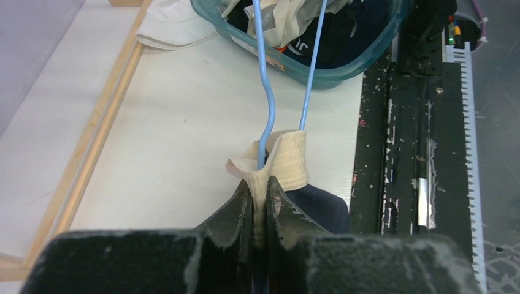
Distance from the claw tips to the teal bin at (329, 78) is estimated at 0.289 metres.
